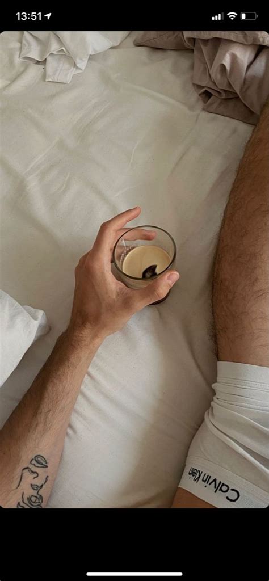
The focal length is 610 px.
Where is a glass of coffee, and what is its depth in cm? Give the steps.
Position in the image: (143, 256)
Opposite edges: (121, 281), (165, 231)
Apparent span = sqrt((165 - 121)**2 + (281 - 231)**2) = 67 px
Physical span ~ 8.0 cm
Depth = focal length * physical span / apparent span = 610 * 8.0 / 67 = 72.8 cm
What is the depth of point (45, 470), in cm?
65.3
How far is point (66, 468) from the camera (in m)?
0.67
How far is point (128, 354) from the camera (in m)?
0.71
